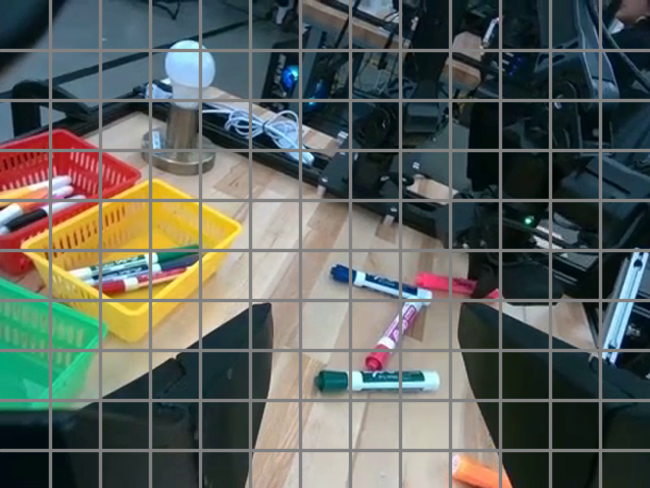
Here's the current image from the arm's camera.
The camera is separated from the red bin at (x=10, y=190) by 44cm.
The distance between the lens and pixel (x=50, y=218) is 37cm.
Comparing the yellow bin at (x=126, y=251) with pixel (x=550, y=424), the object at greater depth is the yellow bin at (x=126, y=251).
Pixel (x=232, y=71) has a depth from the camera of 336cm.
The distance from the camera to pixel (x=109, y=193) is 42cm.
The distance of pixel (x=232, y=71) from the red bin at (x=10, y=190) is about 321cm.
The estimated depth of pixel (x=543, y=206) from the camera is 45cm.
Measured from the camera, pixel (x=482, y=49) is 206cm away.
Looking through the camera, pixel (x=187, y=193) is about 55cm away.
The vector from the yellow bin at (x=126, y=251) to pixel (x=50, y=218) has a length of 8cm.
